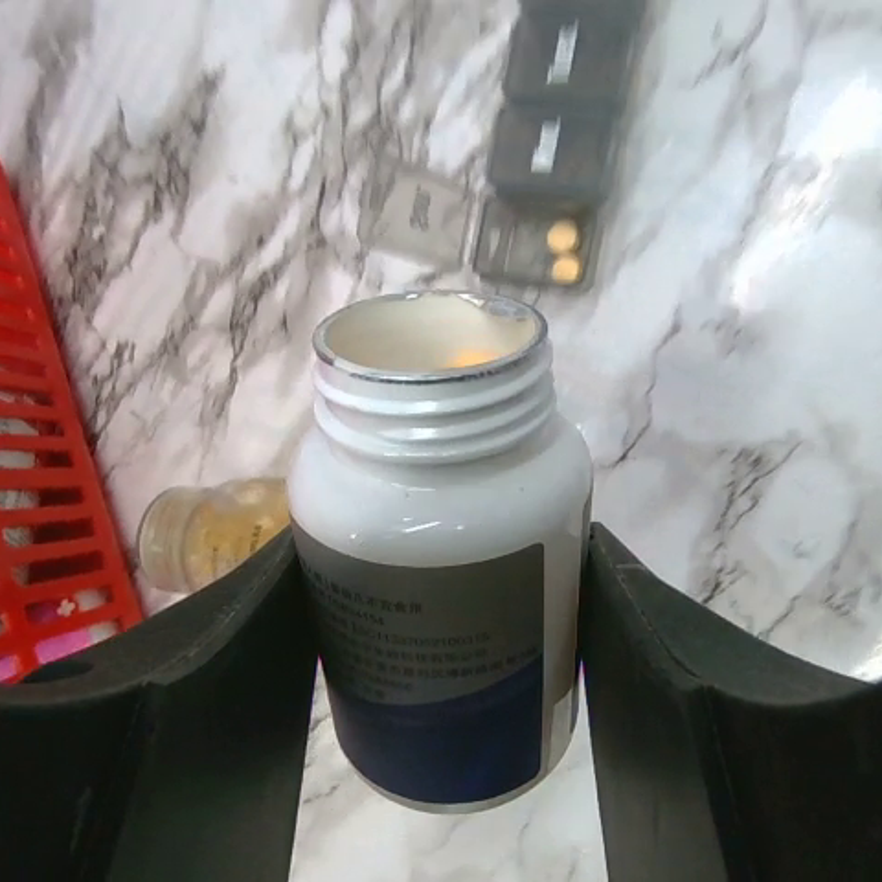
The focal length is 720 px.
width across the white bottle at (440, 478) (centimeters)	4
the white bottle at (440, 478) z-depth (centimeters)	10
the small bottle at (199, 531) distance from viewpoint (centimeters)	24
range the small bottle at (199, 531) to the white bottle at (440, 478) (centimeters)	17
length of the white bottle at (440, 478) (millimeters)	89
